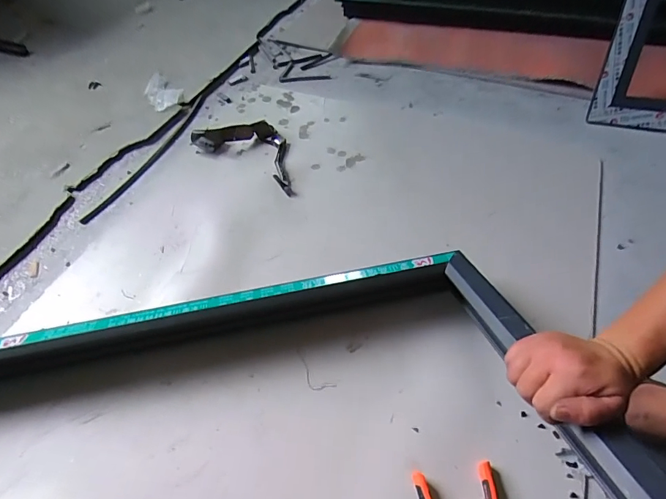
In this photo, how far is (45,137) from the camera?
99.5cm

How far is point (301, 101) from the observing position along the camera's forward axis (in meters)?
1.043

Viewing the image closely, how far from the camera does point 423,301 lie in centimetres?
65.6

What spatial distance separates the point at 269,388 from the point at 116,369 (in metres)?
0.222

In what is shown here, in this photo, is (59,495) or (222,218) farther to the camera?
(222,218)

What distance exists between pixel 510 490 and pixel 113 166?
0.923 meters

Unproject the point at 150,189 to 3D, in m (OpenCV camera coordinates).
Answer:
(-0.374, -0.124, 0.854)

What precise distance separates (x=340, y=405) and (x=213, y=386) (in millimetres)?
179

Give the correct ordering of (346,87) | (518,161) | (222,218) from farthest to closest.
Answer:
(346,87) > (518,161) > (222,218)

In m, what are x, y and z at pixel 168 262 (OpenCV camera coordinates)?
(-0.290, 0.022, 0.732)

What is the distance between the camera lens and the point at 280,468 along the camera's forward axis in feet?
1.705

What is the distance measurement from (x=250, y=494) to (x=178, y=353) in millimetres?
216

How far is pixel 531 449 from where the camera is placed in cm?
52.6

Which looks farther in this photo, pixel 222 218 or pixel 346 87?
pixel 346 87

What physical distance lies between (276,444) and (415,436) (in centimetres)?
18.0

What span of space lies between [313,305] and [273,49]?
89.7 centimetres

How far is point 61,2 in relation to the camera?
1313 millimetres

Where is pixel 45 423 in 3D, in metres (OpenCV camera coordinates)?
(-0.384, 0.233, 0.557)

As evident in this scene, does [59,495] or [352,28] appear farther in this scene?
[352,28]

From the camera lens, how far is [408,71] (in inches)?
42.73

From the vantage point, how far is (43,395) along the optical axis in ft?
1.904

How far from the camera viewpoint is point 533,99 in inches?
39.26

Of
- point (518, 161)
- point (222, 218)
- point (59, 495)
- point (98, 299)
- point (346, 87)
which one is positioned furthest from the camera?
point (346, 87)
